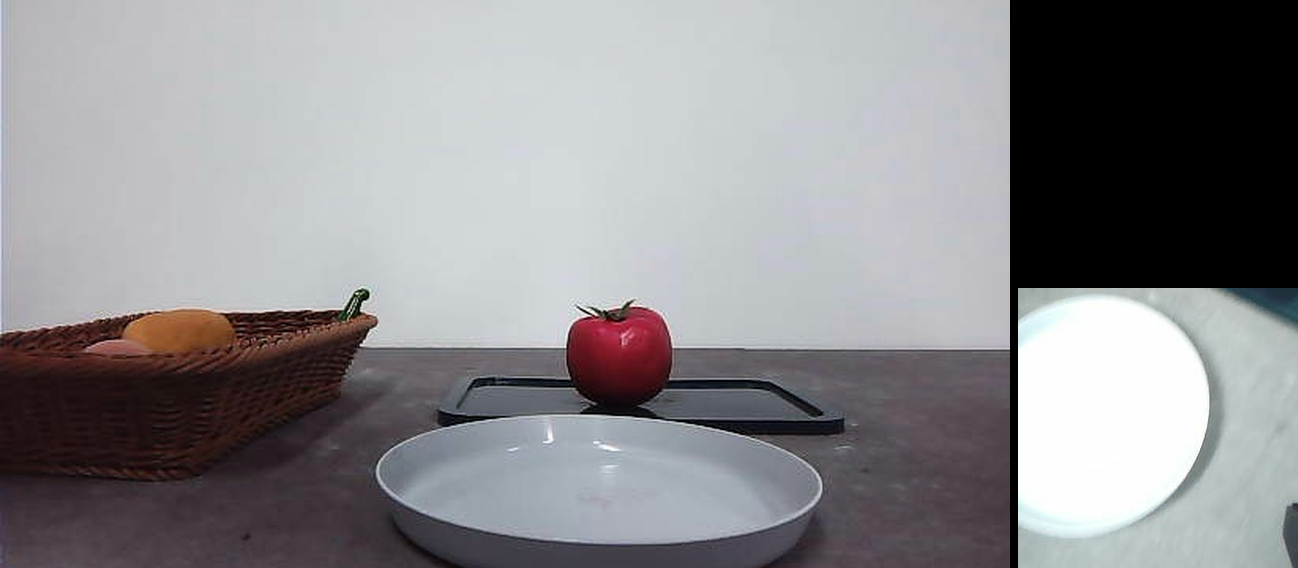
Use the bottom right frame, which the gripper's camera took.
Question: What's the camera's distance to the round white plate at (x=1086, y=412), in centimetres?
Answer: About 38.9cm.

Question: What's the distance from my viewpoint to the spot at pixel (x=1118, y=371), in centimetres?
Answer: About 39.7cm.

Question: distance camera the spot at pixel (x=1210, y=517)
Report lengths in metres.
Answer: About 0.359m.

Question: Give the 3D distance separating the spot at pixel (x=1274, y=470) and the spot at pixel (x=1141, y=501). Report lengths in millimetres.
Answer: About 91mm.

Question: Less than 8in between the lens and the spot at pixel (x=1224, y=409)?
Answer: No.

